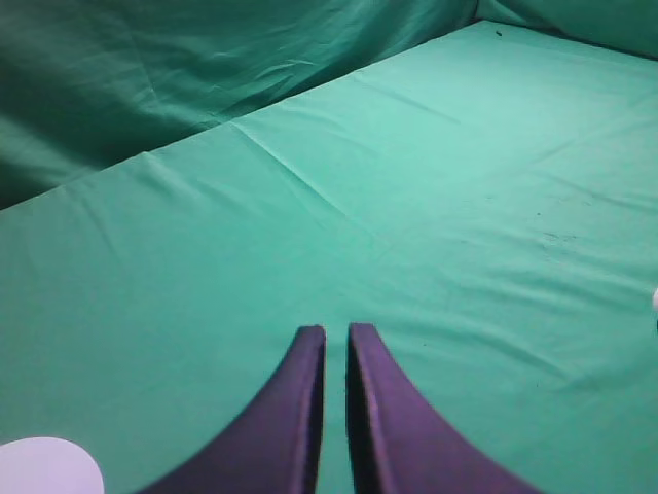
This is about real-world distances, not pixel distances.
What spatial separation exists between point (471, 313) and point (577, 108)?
389mm

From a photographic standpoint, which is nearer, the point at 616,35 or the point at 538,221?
the point at 538,221

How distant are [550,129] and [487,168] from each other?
0.118 metres

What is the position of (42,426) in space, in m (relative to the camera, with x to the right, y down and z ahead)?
(-0.217, 0.149, 0.387)

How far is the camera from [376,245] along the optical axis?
50.3 cm

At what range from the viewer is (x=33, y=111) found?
613mm

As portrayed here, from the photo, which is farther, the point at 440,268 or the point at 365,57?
the point at 365,57

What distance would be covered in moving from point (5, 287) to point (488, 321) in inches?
18.27

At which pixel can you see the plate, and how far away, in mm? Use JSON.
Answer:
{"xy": [46, 469], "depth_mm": 356}

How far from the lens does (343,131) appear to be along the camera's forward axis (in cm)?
68.3

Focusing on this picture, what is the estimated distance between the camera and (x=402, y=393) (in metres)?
0.087

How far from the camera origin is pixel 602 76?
72.7 centimetres

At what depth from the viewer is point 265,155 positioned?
2.147ft

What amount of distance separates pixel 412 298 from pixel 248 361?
0.494 ft

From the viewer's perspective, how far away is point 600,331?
40.2cm

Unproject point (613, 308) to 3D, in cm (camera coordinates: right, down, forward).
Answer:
(23.2, 6.4, 41.7)

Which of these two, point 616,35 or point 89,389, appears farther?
point 616,35

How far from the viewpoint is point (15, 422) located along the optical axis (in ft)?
1.285
